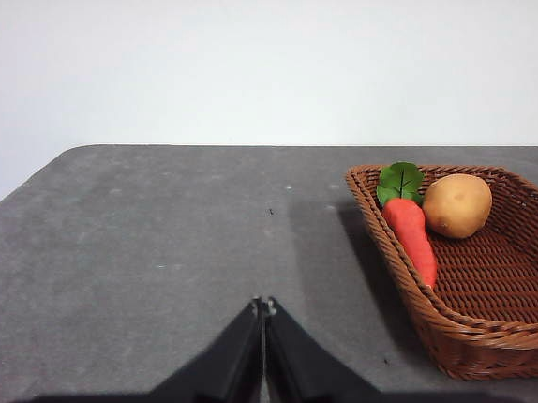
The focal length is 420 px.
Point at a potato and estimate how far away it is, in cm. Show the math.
Location: (455, 205)
Opposite edges: (423, 206), (491, 206)
Span in the image = 491 − 423 = 68 px
True span ≈ 6.6 cm
Distance from the camera = focal length × true span ÷ span in the image = 420 × 6.6 ÷ 68 = 40.8 cm
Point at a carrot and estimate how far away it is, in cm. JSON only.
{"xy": [410, 236], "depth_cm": 38.6}
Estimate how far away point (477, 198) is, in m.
0.42
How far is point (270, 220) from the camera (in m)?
0.50
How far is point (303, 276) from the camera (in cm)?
39.7
